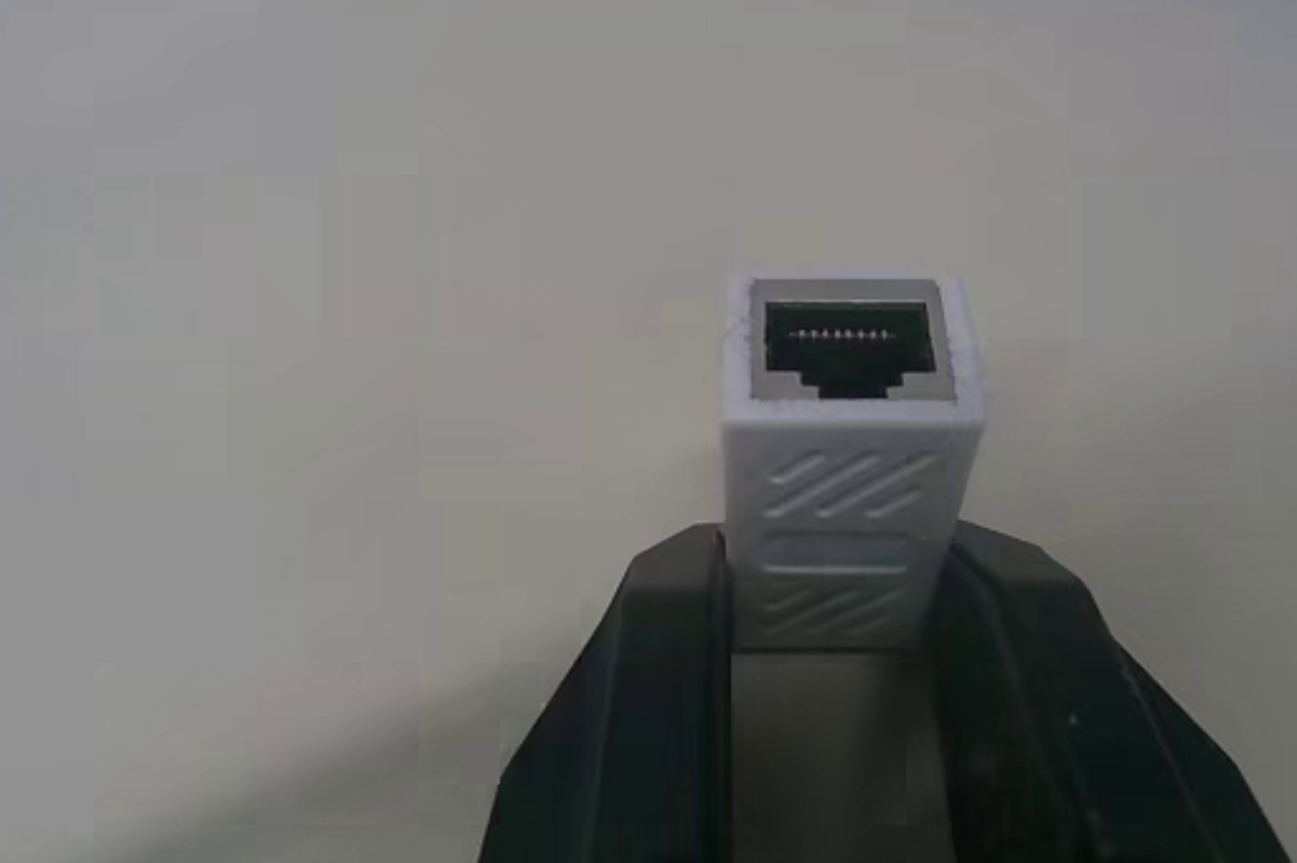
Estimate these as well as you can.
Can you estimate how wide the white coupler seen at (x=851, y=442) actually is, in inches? about 0.8 in
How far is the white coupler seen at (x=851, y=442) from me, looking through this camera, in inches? about 3.0 in
